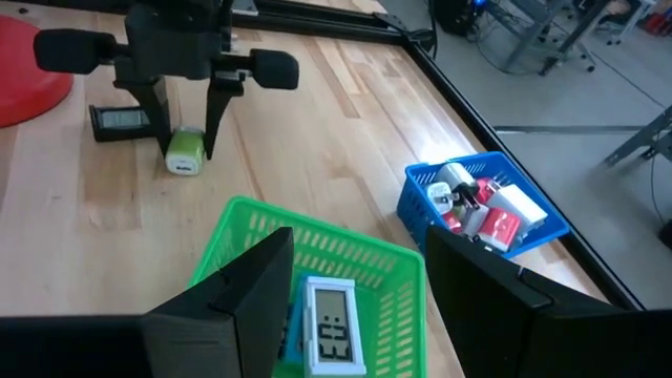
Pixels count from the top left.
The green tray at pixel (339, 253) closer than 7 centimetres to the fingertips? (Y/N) N
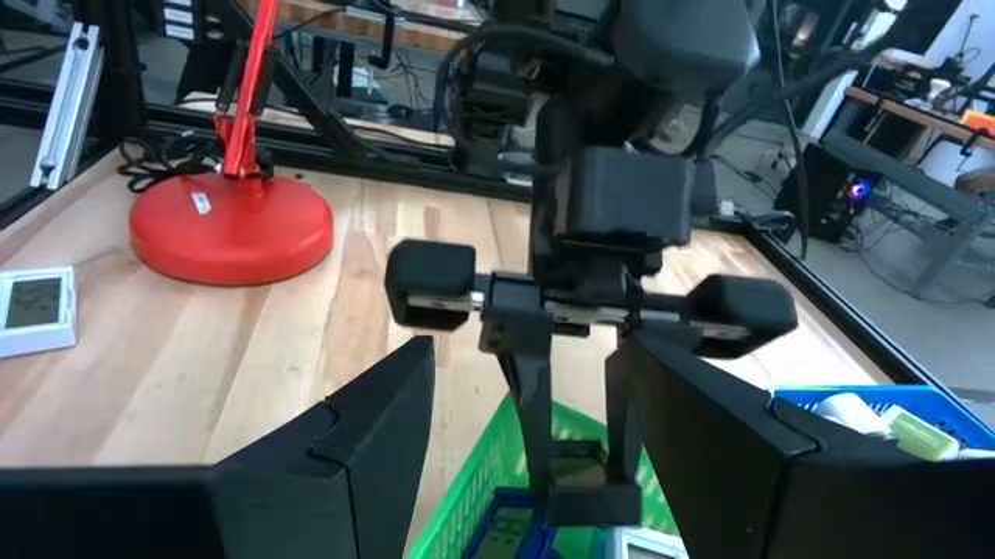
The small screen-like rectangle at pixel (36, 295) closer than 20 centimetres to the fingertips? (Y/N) N
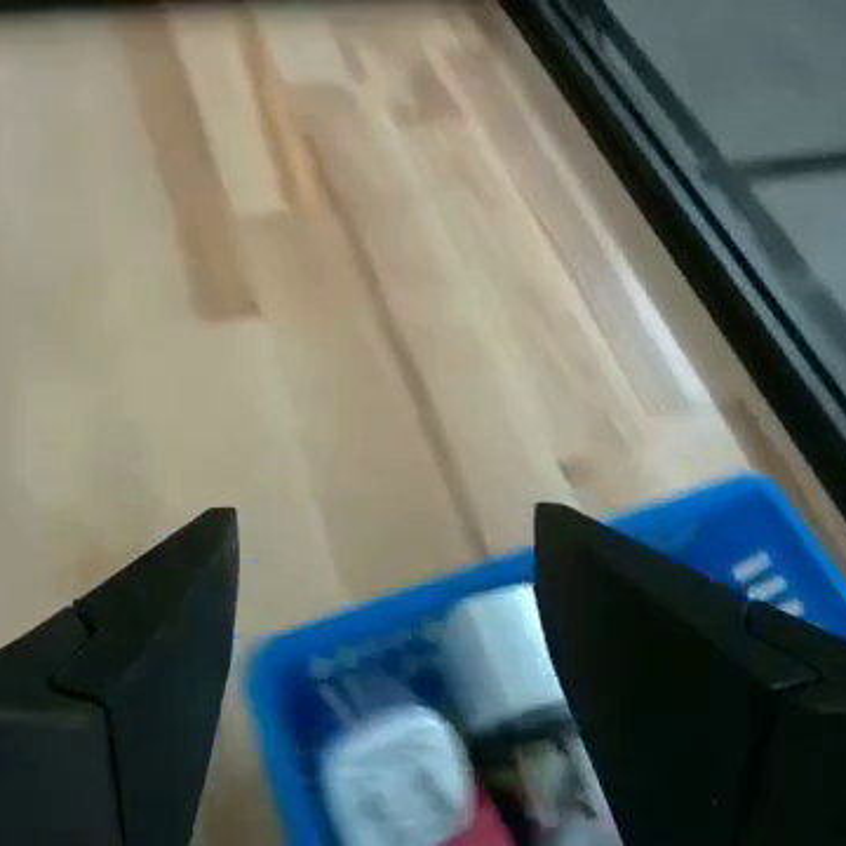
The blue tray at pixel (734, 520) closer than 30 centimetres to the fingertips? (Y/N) Y
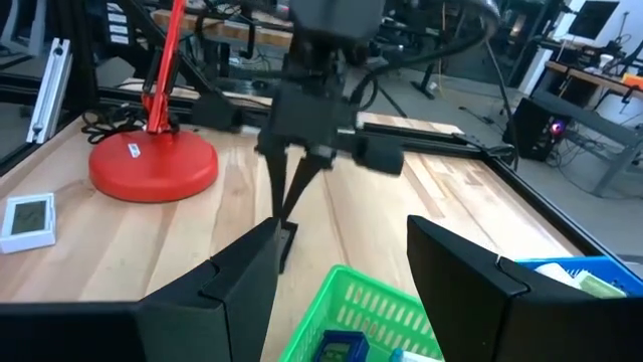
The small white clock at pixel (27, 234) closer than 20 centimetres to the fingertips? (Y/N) N
